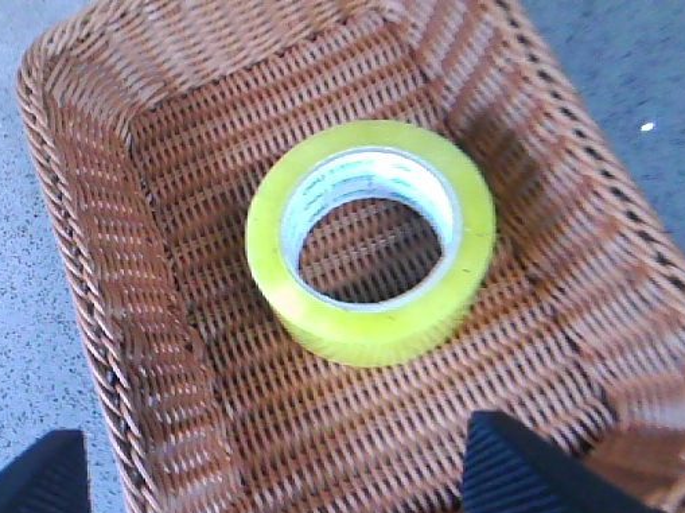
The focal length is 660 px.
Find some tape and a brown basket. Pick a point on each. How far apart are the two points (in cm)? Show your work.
Tape: pixel (355, 160), depth ≈ 31.9 cm
Brown basket: pixel (290, 478), depth ≈ 31.8 cm
Offset in the image plane ≈ 15.6 cm
Depth offset = 31.9 - 31.8 = 0.1 cm
Distance = √(offset in the image plane² + depth offset²) = √(15.6² + 0.1²) = 15.6 cm
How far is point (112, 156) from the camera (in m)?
0.38
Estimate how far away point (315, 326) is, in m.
0.29
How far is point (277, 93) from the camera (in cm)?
38.5
